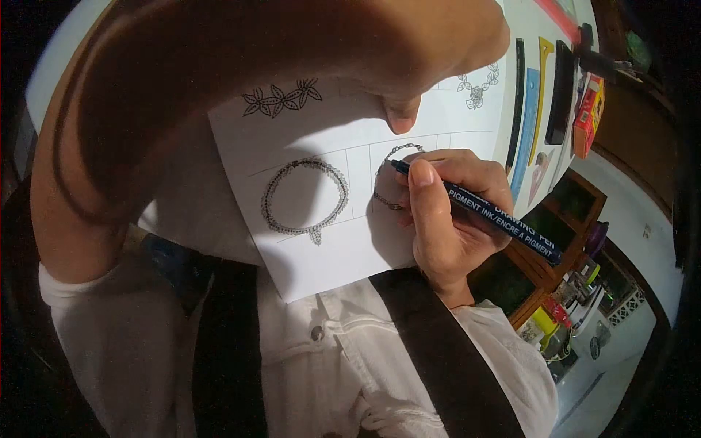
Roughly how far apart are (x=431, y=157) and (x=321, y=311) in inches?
6.84

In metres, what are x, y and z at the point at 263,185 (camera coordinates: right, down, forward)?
(-0.049, -0.019, 0.128)

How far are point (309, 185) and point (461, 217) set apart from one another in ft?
0.33

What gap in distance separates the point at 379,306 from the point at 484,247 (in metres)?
0.12

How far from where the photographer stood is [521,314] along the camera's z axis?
56.0cm

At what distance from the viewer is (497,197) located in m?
0.11

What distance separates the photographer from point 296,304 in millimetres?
200

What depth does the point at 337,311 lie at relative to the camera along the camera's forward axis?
7.72 inches

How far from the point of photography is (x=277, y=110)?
0.348 feet

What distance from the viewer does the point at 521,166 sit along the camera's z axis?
0.22 meters

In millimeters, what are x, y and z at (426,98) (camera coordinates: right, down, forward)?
(55, -81, 132)

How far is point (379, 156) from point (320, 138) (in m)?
0.04

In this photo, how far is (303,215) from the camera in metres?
0.15

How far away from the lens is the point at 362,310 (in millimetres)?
209

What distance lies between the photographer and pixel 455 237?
131mm

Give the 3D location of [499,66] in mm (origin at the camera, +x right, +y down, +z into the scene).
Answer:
(129, -126, 123)
